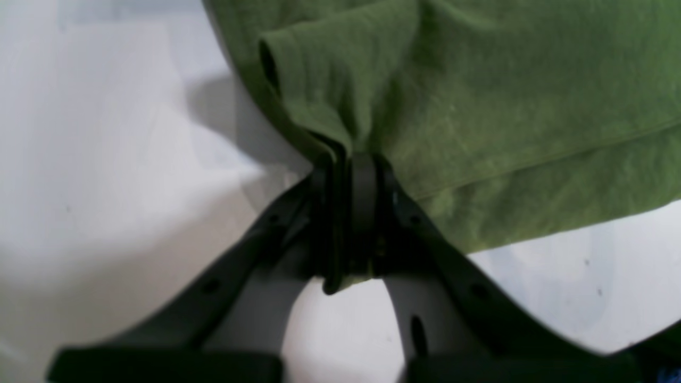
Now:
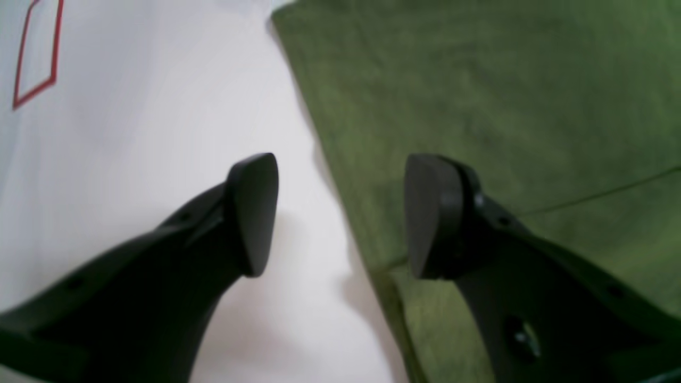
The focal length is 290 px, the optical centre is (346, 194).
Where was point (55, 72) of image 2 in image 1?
out of view
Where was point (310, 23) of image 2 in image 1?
out of view
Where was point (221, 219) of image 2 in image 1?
on the gripper
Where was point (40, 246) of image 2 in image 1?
out of view
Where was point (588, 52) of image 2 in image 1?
out of view
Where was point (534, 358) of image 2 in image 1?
on the gripper
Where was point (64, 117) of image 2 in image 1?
out of view
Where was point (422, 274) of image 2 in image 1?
on the gripper
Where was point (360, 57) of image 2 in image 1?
out of view
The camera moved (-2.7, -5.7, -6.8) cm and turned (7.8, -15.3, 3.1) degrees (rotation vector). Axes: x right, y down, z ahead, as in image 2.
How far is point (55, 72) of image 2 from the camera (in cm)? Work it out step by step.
In image 1: out of view, so can't triangulate
Estimated depth ≈ 30.1 cm
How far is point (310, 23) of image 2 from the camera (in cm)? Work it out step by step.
In image 1: out of view, so can't triangulate
Estimated depth ≈ 22.4 cm
